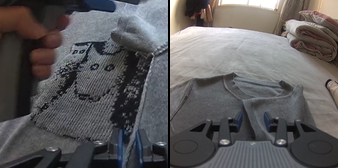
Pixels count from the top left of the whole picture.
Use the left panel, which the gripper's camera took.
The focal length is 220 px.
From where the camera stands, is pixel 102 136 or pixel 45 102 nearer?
pixel 102 136

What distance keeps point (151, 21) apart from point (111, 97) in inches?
4.82

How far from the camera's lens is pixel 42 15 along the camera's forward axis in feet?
0.616

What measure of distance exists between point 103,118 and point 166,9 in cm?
17.1

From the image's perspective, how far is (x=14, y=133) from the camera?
263mm

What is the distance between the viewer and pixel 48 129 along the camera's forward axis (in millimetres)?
237

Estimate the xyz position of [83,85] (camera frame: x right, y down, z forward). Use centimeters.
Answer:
(0.0, 0.2, 25.2)

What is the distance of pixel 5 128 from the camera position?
11.14 inches

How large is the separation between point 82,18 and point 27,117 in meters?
0.205

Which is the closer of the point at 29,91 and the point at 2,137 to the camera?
the point at 29,91

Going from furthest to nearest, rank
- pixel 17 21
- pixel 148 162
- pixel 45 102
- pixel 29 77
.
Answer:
pixel 45 102, pixel 29 77, pixel 17 21, pixel 148 162

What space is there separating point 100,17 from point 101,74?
0.137m

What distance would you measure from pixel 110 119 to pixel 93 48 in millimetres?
123

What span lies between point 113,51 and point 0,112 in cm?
15.7

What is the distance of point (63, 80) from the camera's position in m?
0.279

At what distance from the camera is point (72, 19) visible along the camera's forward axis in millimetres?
401

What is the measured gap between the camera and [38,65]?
187mm

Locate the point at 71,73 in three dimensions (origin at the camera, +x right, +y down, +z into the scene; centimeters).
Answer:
(-1.6, -1.3, 27.9)

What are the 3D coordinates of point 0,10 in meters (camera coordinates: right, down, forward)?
(-0.068, -0.057, 0.156)

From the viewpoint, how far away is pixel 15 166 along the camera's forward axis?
0.078 m

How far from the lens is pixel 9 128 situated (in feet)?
0.915

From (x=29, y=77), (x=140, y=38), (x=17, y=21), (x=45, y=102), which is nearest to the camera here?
(x=17, y=21)

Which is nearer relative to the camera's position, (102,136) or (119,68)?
(102,136)
